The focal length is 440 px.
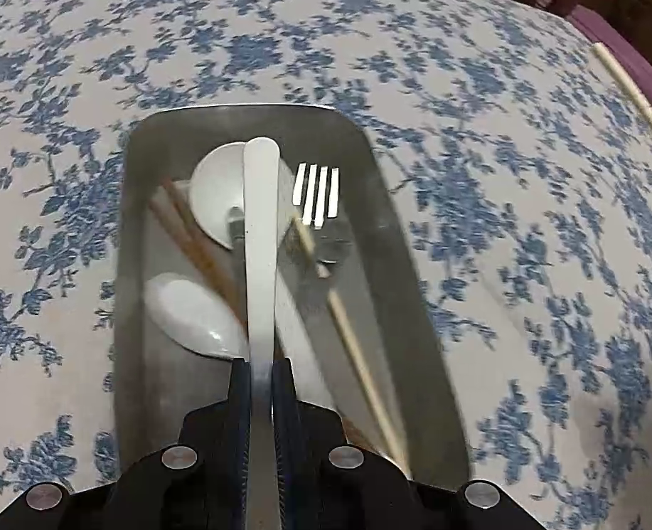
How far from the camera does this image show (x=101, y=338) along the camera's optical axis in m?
0.189

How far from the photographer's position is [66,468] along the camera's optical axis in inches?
6.04

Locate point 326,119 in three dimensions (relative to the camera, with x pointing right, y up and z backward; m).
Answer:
(0.002, 0.079, -0.228)

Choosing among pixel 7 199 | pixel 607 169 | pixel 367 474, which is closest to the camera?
pixel 367 474

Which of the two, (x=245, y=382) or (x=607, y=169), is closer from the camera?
(x=245, y=382)

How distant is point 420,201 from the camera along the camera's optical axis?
280mm

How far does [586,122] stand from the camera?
40.6 centimetres

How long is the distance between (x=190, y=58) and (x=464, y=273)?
0.269 meters

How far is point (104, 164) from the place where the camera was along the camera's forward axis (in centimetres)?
24.6

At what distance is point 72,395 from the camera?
0.171 m

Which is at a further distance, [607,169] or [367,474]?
[607,169]

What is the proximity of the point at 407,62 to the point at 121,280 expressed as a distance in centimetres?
33.3

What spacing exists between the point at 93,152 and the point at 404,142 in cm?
21.7

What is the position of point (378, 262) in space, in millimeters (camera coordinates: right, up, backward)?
(27, 1, -221)

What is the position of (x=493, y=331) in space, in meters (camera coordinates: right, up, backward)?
(0.097, -0.038, -0.238)

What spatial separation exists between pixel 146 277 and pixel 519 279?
223 millimetres

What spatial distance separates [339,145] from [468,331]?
125 millimetres

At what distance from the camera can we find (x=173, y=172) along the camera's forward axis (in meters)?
0.237

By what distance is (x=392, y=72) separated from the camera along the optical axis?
36.2 centimetres

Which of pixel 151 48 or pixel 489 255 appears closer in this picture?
pixel 489 255

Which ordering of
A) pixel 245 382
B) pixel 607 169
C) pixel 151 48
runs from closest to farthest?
pixel 245 382 < pixel 151 48 < pixel 607 169

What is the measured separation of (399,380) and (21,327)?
0.192 metres

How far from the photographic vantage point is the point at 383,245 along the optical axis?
213mm
